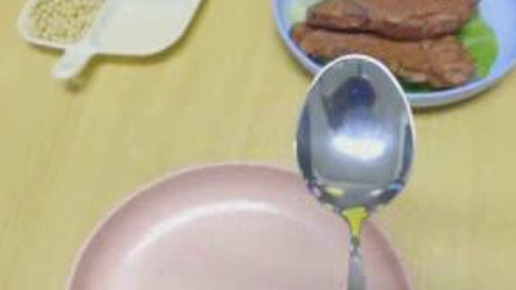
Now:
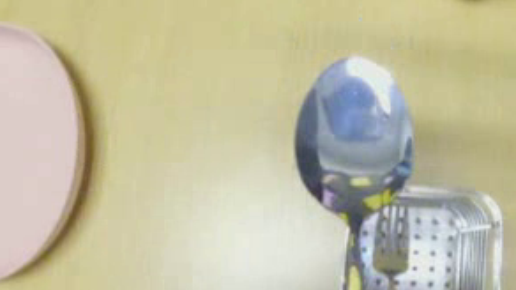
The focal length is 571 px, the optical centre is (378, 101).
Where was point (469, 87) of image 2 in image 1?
out of view
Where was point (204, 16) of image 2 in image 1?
[515, 171]
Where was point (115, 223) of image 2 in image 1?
out of view
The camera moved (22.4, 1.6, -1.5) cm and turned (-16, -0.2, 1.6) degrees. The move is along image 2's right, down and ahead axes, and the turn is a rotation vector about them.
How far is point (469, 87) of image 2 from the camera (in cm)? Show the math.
In image 1: out of view, so can't triangulate
Depth ≈ 38.9 cm
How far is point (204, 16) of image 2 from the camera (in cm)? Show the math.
In image 1: (515, 171)
Lens distortion: too large to triangulate
Depth ≈ 40.1 cm
